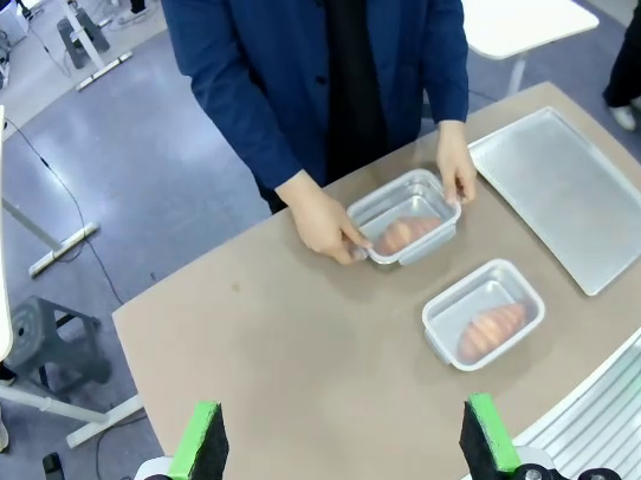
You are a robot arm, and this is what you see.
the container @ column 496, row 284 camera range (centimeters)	74.1
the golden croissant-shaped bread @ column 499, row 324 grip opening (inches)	2.4
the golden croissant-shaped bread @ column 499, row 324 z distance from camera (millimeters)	672
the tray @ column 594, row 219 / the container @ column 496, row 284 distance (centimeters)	28.6
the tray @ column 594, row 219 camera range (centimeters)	78.4
